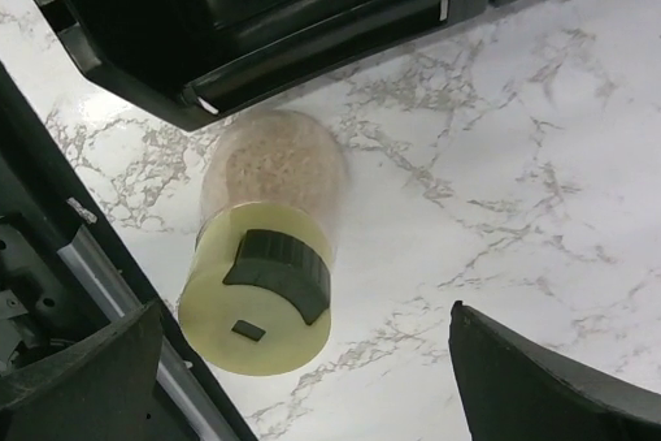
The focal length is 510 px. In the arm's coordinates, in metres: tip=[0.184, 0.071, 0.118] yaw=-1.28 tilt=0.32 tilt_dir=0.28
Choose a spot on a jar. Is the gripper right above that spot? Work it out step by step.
Jar: at (253, 311)
Going straight down, the gripper lands at: (304, 314)
Offset right in the image ≈ -0.015 m
Offset up in the image ≈ 0.001 m
Image right, in the arm's axes = (cos(yaw), sin(yaw)) = (cos(-1.28), sin(-1.28)) = (0.287, -0.958)
Image up, in the arm's axes = (-sin(yaw), cos(yaw)) = (0.958, 0.287)
Move = offset right * image right + offset up * image up = -0.015 * (0.287, -0.958) + 0.001 * (0.958, 0.287) = (-0.003, 0.015) m
Goal = tip + move = (0.184, 0.071) + (-0.003, 0.015) = (0.181, 0.086) m
Length of the move = sqrt((-0.003)^2 + 0.015^2) = 0.015 m
Lined up (within 0.02 m)? 0.015 < 0.02, so yes
